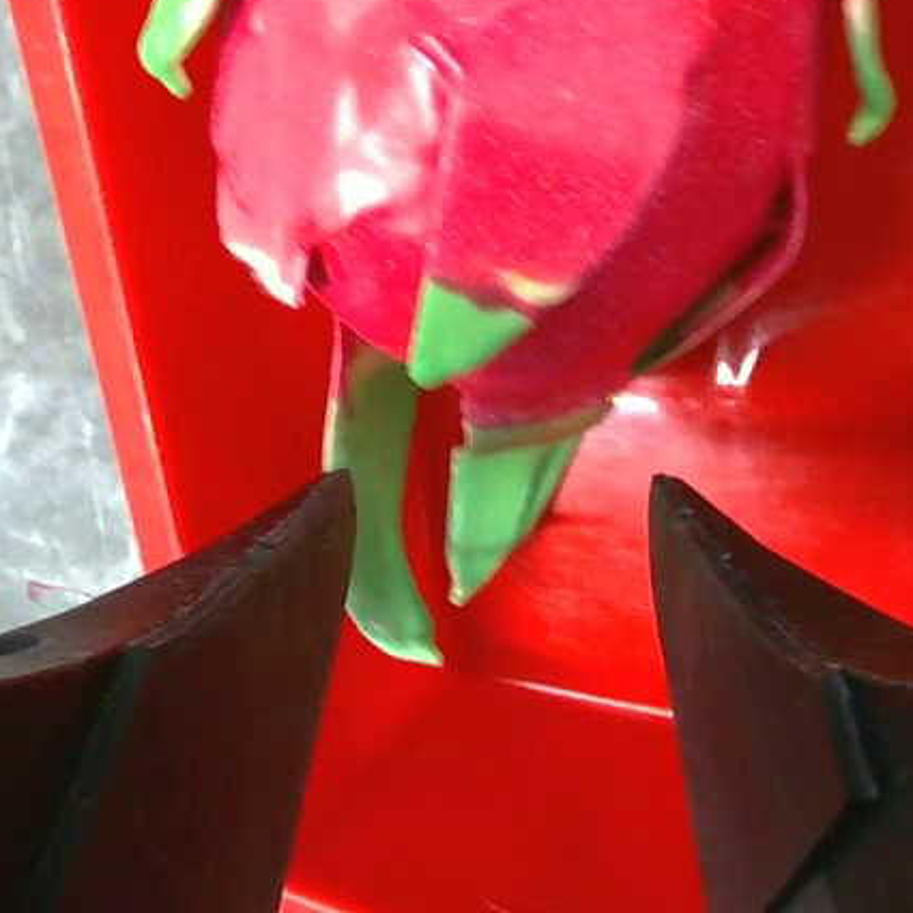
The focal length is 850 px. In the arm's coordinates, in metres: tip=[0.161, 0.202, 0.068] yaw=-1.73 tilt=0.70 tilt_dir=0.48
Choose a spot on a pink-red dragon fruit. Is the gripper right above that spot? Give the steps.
Pink-red dragon fruit: at (514, 119)
Where the gripper would land: (612, 405)
Error right in the image ≈ 0.020 m, after correcting for the viewing angle (in raw pixels, the point is left of the landing spot)
Error up in the image ≈ 0.064 m
Image right, in the arm's axes = (cos(yaw), sin(yaw)) = (cos(-1.73), sin(-1.73)) = (-0.159, -0.987)
Image up, in the arm's axes = (-sin(yaw), cos(yaw)) = (0.987, -0.159)
Move = error right * image right + error up * image up = 0.020 * (-0.159, -0.987) + 0.064 * (0.987, -0.159) = (0.060, -0.030) m
New position = tip + move = (0.161, 0.202) + (0.060, -0.030) = (0.221, 0.172) m
Distance to move = sqrt(0.060^2 + (-0.030)^2) = 0.067 m
Lined up (within 0.02 m)? 0.067 >= 0.02, so no
